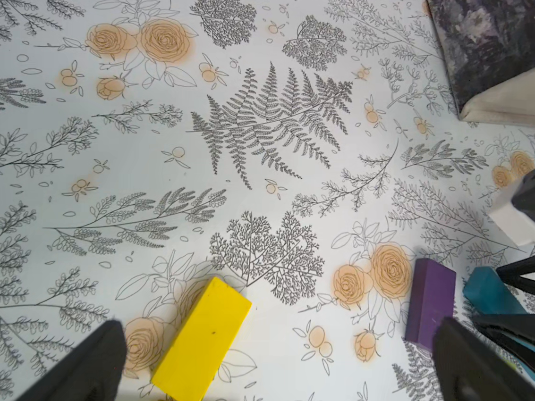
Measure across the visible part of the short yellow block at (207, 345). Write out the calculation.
Real size ≈ 3.0 cm
Edges: (180, 329), (225, 356)
Apparent size = √((225 − 180)² + (356 − 329)²) = 52 px
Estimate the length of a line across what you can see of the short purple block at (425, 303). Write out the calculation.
Real size ≈ 3.3 cm
Edges: (409, 301), (453, 307)
Apparent size = √((453 − 409)² + (307 − 301)²) = 44 px
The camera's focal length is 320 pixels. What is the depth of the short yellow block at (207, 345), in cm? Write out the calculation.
Distance = focal length × real size / apparent size = 320 × 3.0 / 52 = 18.5 cm
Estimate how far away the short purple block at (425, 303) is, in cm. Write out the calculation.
Distance = focal length × real size / apparent size = 320 × 3.3 / 44 = 24.0 cm
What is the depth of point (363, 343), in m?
0.230
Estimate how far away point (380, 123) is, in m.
0.303
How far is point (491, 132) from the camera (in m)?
0.351
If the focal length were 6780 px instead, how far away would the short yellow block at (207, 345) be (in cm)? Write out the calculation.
Distance = focal length × real size / apparent size = 6780 × 3.0 / 52 = 391.2 cm
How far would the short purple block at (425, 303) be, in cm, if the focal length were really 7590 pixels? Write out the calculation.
Distance = focal length × real size / apparent size = 7590 × 3.3 / 44 = 569.2 cm
